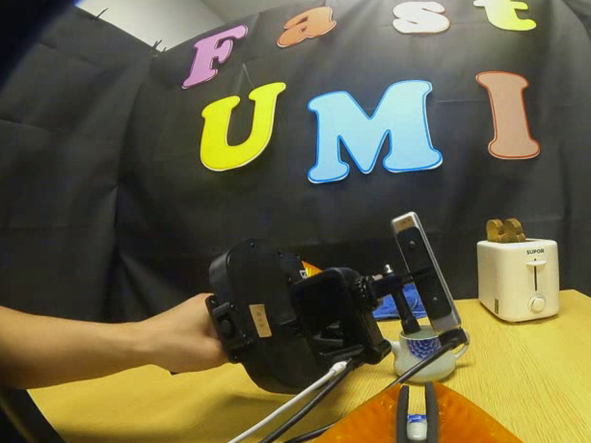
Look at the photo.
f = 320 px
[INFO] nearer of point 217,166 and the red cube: not visible
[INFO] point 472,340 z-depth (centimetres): 38.8
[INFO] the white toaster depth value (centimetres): 40.9
